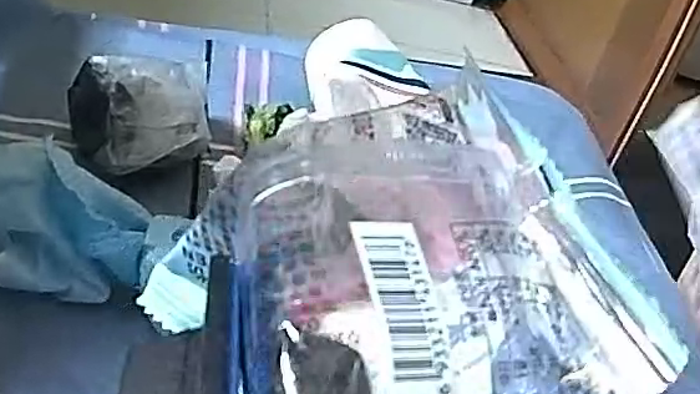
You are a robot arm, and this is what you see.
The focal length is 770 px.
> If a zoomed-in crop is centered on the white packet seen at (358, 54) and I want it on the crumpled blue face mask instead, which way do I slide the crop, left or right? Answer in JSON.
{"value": "left"}
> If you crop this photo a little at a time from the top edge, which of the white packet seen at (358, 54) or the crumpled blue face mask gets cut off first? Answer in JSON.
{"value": "the white packet"}
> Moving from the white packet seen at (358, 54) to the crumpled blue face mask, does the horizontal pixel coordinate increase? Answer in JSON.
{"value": "no"}
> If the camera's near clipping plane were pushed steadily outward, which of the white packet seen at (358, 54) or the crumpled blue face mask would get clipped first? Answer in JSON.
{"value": "the crumpled blue face mask"}
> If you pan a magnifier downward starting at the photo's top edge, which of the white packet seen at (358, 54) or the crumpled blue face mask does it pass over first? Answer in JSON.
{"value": "the white packet"}
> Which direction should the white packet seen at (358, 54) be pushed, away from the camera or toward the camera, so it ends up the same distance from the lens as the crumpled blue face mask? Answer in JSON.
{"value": "toward the camera"}
